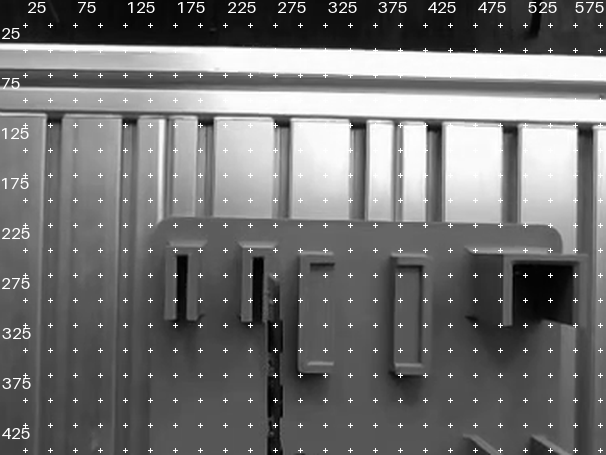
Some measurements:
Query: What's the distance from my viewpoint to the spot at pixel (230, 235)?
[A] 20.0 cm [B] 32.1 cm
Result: [B]
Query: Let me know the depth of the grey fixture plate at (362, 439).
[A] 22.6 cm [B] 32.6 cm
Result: [B]
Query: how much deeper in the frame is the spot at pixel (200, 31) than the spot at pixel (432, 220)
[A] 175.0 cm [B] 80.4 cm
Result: [B]
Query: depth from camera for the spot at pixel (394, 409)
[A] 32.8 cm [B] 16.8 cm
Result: [A]
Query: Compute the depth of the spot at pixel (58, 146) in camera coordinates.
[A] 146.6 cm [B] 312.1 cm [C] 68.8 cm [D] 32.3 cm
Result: [D]
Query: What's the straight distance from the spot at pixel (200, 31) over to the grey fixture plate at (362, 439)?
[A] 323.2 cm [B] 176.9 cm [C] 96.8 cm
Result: [C]
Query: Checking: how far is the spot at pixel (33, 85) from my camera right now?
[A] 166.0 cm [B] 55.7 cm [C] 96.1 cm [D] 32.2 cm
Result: [D]
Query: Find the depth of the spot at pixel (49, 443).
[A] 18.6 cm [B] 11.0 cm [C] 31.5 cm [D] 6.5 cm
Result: [C]
